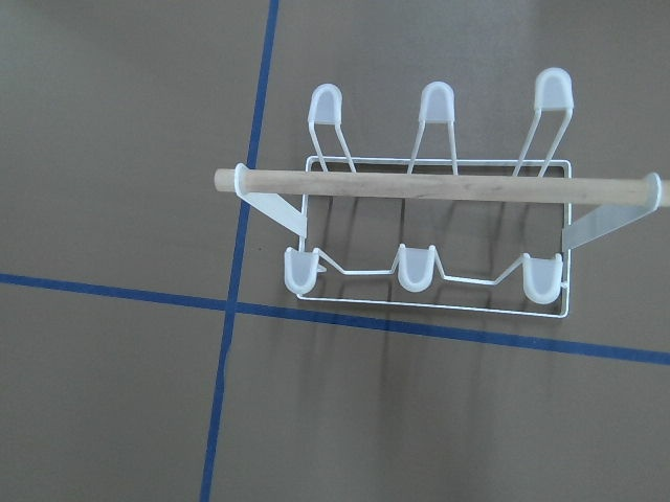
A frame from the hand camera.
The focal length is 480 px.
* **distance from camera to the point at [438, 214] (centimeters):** 42.8
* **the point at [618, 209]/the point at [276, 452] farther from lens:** point at [276, 452]
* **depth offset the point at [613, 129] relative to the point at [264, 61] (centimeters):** -6.6
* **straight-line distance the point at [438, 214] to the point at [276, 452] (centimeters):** 25.5
